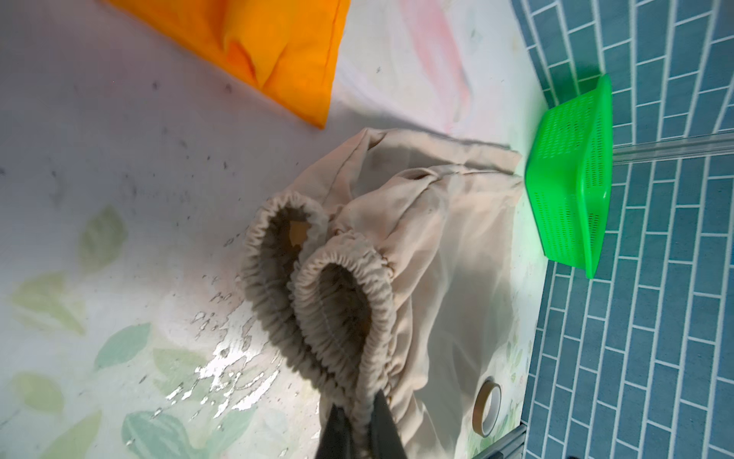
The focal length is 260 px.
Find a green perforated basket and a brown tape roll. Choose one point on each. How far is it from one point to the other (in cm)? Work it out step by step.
Green perforated basket: at (569, 161), depth ~ 46.0 cm
Brown tape roll: at (487, 402), depth ~ 48.1 cm
Offset in the image plane ~ 43.6 cm
Depth offset = 48.1 - 46.0 = 2.1 cm
Distance = sqrt(offset in the image plane**2 + depth offset**2) = sqrt(43.6**2 + 2.1**2) = 43.7 cm
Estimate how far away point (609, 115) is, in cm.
56.2
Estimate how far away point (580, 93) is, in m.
0.560
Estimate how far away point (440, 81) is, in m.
0.303
